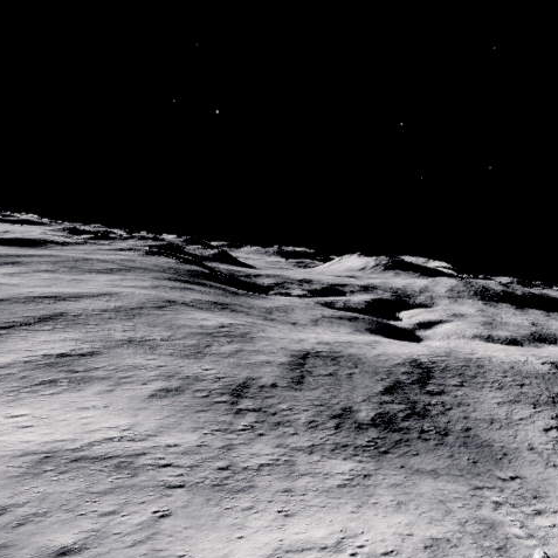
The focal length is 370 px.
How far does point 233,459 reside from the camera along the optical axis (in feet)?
88.3

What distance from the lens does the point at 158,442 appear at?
27801mm

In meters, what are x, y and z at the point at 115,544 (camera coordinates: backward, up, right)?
(-16.86, -11.63, -7.03)

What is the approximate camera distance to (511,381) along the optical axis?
54.5m

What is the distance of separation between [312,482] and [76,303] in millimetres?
67197

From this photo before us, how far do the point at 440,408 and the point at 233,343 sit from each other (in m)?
31.5

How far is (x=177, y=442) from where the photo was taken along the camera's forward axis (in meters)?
28.3

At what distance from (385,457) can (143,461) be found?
19306 mm

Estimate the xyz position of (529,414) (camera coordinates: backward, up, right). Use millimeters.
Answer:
(-43732, -17109, 31256)

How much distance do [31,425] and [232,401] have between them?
1634 cm

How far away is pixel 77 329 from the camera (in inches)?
2407

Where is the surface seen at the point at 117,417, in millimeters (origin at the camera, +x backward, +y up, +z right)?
(-31997, -11500, -13092)

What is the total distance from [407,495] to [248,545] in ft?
44.8

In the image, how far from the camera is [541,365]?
6517cm

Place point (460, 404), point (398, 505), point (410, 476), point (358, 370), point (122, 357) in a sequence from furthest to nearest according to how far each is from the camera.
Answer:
point (358, 370)
point (122, 357)
point (460, 404)
point (410, 476)
point (398, 505)

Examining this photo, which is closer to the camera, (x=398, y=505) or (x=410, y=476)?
(x=398, y=505)

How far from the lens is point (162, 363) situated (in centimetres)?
4816

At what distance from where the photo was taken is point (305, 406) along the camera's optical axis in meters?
39.5

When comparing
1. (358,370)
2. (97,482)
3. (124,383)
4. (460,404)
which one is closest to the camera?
(97,482)

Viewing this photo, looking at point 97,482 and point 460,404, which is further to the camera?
point 460,404

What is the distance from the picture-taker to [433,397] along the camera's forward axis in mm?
46193

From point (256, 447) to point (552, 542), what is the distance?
20.7 metres

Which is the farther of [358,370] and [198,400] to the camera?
[358,370]
